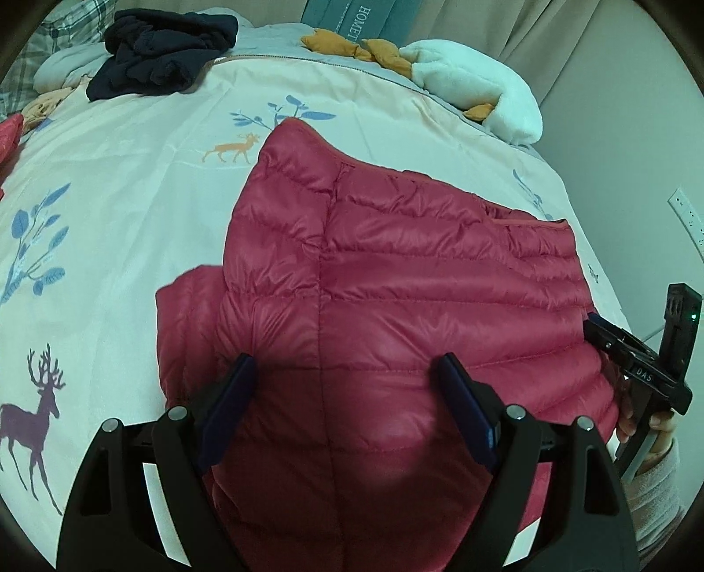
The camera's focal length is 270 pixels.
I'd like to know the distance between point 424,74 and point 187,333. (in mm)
767mm
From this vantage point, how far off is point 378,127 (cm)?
42.1cm
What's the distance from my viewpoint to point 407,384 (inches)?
4.4in
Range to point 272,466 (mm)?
89mm
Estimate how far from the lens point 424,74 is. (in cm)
52.9cm
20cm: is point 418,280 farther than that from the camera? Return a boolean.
false
